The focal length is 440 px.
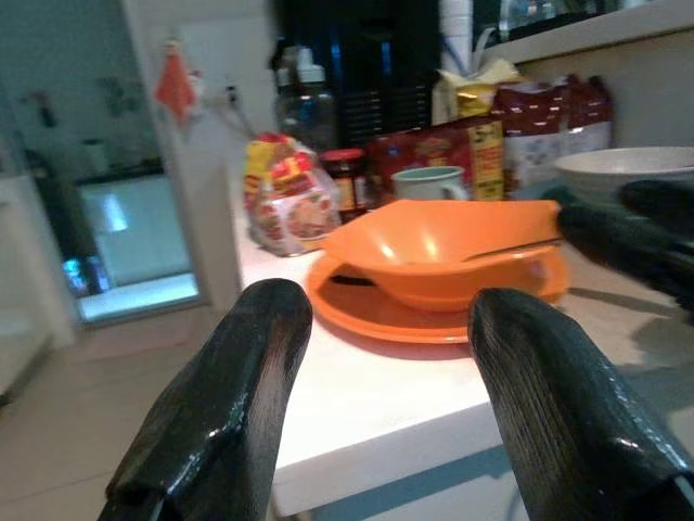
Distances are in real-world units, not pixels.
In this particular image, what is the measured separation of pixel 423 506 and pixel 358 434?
8.7cm

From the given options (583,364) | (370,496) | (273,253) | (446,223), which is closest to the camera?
(583,364)

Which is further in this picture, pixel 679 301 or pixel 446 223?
pixel 446 223

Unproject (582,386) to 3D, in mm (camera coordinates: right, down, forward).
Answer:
(34, 18, 63)

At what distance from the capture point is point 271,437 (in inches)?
3.03

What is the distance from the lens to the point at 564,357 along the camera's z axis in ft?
0.222

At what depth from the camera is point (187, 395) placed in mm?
63

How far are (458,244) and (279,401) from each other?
1.135 ft

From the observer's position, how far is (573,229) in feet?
0.793

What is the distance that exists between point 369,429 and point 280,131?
1.676 feet

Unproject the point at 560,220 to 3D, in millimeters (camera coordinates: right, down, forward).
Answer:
(122, -24, 253)

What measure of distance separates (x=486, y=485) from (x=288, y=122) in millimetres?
526

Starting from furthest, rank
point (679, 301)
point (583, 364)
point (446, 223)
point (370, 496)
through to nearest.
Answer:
1. point (446, 223)
2. point (370, 496)
3. point (679, 301)
4. point (583, 364)

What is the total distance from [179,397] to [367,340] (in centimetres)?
26.2

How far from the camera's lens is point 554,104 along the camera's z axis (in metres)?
0.594

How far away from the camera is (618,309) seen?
1.039 feet

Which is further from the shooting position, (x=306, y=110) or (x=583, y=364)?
(x=306, y=110)

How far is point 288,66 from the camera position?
0.598 metres

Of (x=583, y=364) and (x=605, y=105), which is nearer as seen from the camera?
(x=583, y=364)

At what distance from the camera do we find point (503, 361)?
8.4 centimetres

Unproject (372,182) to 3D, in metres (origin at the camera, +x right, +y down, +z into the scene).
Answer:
(0.033, -0.109, 0.609)

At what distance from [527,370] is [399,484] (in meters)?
0.225

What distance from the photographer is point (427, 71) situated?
75.8 centimetres
